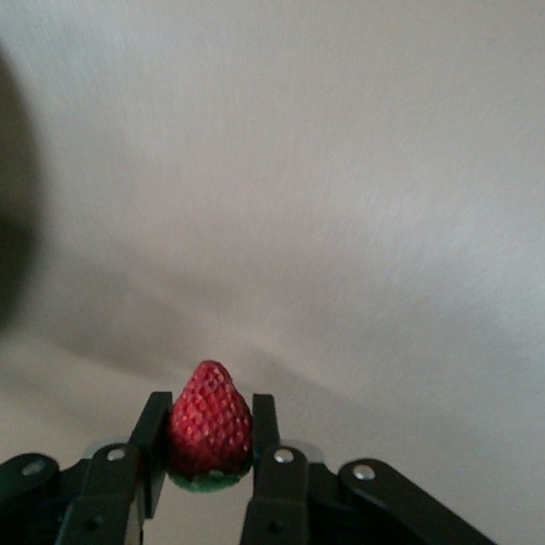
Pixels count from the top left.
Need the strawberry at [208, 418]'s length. My estimate is 3.9 centimeters.
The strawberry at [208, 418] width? Just about 2.6 centimeters.
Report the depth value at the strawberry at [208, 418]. Approximately 13.8 centimeters.
